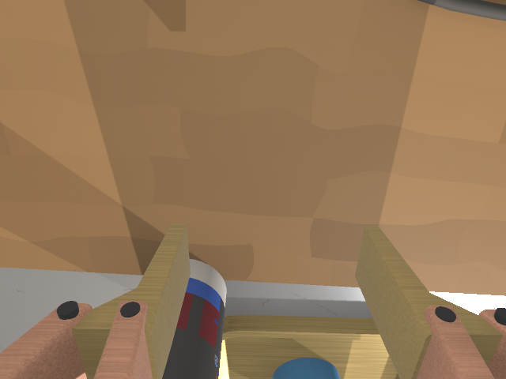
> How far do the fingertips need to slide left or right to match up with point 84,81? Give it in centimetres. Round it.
Left 8cm.
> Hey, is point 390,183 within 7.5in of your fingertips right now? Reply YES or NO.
YES.
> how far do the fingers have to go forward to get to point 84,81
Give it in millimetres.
46mm.
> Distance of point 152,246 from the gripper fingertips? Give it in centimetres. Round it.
9cm.
